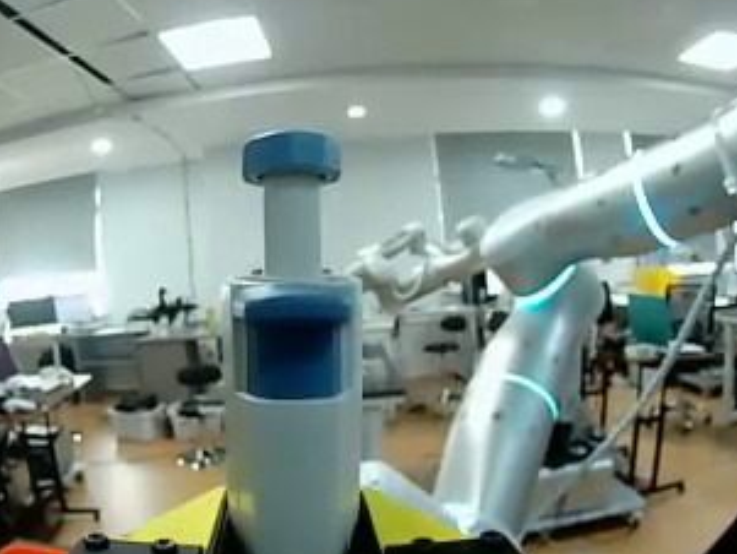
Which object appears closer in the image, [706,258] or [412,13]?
[412,13]

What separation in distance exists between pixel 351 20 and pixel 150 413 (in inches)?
117.11

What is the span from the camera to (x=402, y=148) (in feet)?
17.17

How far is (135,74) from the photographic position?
3.13m

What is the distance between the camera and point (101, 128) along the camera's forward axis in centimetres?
372.5

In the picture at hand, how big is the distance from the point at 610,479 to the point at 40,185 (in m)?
5.75

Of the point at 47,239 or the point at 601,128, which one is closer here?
the point at 47,239

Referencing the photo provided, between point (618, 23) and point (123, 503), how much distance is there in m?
4.15

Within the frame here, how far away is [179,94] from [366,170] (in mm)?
2148

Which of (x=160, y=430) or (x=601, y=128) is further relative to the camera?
(x=601, y=128)

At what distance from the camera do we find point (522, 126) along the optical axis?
5.11m

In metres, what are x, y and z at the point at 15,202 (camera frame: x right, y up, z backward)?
(-3.869, 0.889, -4.781)

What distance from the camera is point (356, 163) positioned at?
16.994 ft

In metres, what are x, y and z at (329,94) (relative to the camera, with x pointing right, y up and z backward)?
(-0.270, 1.406, -3.833)

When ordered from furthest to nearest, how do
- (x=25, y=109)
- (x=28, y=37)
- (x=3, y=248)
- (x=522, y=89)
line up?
(x=3, y=248), (x=522, y=89), (x=25, y=109), (x=28, y=37)

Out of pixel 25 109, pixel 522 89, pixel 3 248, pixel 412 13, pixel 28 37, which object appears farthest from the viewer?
pixel 3 248

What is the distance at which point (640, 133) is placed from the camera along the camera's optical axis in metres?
5.40

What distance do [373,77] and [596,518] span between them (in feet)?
10.33

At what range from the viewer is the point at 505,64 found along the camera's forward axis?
3.69 meters

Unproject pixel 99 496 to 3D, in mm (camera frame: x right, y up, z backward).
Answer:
(-1457, -1220, -2410)

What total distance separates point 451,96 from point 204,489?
3.45 meters

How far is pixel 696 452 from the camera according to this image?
2.50 m

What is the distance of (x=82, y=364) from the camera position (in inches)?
193.15
